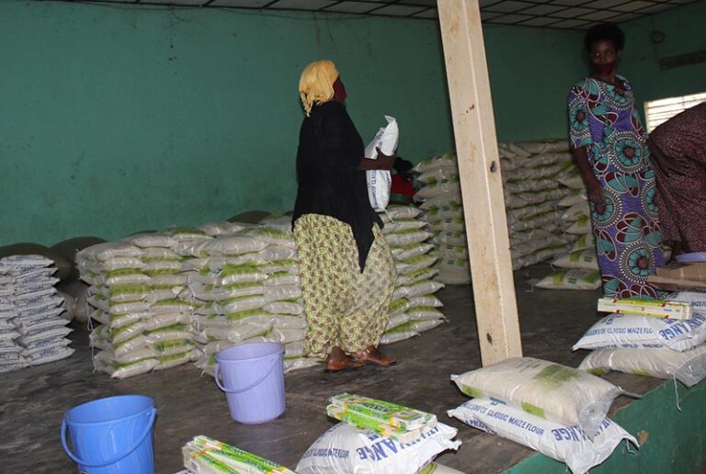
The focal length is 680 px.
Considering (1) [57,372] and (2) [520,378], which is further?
(1) [57,372]

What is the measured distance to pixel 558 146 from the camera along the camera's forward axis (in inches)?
261

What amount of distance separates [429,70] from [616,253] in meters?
4.70

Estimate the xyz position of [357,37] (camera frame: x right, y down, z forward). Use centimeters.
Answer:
(4, -215, 726)

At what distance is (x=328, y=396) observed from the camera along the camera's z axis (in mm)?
3209

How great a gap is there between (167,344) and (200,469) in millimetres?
2202

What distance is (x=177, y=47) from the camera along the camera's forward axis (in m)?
6.06

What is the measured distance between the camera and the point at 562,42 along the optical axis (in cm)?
959

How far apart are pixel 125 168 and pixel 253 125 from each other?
4.26 feet

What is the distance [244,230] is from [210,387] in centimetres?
99

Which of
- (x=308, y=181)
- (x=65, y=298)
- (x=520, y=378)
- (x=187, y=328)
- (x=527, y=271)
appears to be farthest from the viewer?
(x=527, y=271)

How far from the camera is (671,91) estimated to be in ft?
30.5

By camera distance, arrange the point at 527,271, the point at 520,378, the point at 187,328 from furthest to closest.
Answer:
the point at 527,271
the point at 187,328
the point at 520,378

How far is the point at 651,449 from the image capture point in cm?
271

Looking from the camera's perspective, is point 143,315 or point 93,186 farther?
point 93,186

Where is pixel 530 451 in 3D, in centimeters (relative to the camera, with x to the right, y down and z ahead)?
(59, 72, 225)

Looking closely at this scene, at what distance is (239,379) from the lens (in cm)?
290

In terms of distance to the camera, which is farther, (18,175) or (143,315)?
(18,175)

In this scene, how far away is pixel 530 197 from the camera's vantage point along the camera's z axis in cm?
641

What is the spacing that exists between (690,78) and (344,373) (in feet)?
25.2

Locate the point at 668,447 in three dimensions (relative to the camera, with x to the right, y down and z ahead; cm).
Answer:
(131, 88, 281)

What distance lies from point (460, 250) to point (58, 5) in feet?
13.0

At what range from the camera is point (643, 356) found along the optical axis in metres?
2.77
